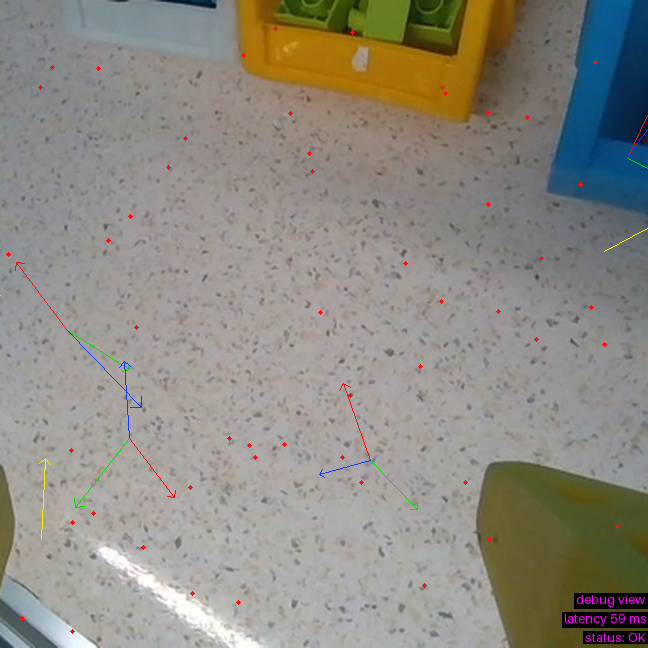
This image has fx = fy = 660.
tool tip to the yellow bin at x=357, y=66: 0.25 meters.
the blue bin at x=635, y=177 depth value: 0.24 meters.
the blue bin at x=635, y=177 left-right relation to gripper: Right.
